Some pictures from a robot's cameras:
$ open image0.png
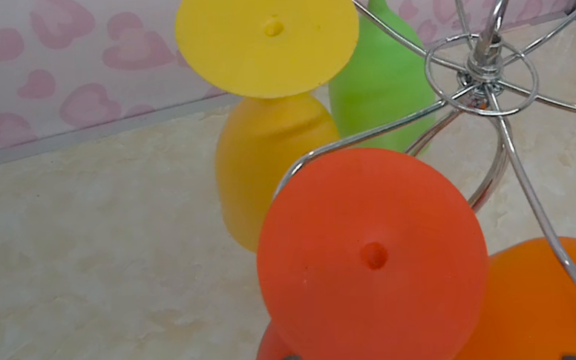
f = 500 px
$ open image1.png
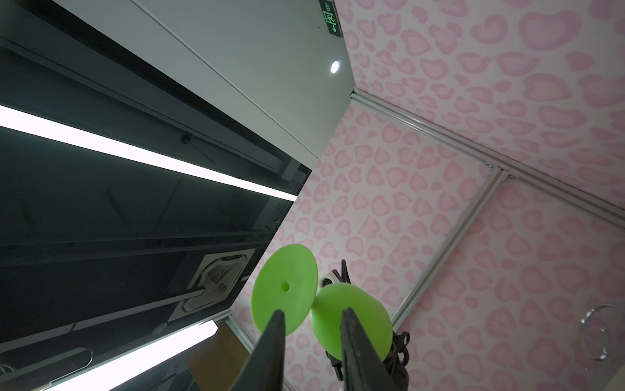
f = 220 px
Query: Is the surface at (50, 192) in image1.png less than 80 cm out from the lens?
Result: no
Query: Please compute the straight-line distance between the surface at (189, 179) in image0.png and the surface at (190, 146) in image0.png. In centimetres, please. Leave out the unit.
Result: 4.6
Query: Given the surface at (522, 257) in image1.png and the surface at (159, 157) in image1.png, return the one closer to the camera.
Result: surface at (522, 257) in image1.png
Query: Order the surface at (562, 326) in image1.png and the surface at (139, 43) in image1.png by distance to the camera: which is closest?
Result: surface at (562, 326) in image1.png
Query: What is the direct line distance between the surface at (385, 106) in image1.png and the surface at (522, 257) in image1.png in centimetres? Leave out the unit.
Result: 61.3
